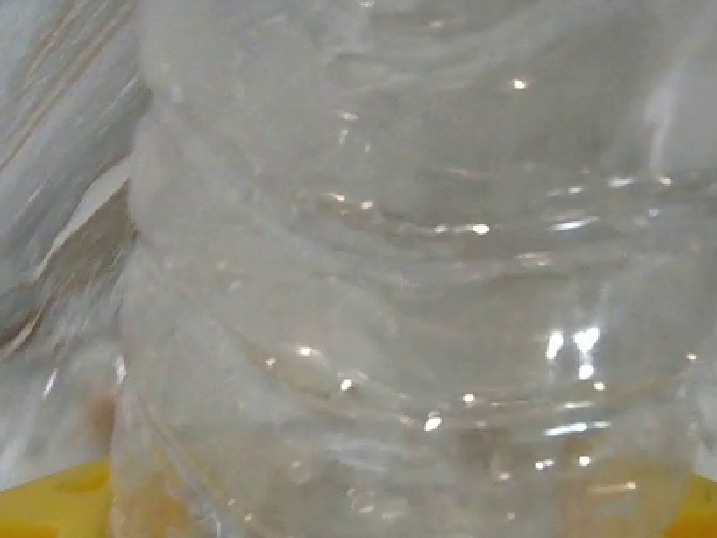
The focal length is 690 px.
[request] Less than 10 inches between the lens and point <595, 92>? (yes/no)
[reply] Yes.
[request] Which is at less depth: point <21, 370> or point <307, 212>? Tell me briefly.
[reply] point <307, 212>
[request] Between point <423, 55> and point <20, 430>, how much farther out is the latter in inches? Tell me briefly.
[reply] Approximately 2.7 inches.
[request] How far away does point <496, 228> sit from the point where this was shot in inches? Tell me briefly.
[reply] Around 5.2 inches.
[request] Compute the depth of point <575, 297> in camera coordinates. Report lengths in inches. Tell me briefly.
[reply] Maybe 5.1 inches.
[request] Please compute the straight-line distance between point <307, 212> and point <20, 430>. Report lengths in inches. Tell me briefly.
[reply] Estimated: 4.8 inches.
